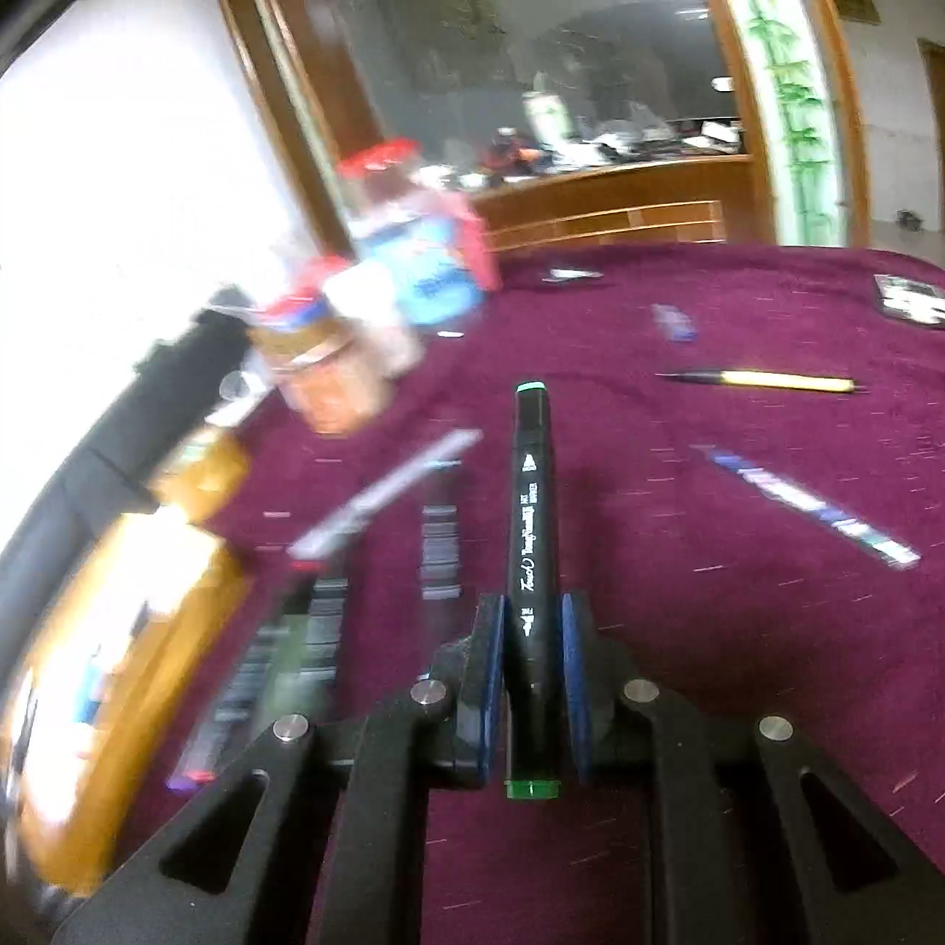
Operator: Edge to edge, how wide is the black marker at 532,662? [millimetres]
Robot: 13 millimetres
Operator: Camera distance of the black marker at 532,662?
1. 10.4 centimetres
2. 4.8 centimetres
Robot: 1.
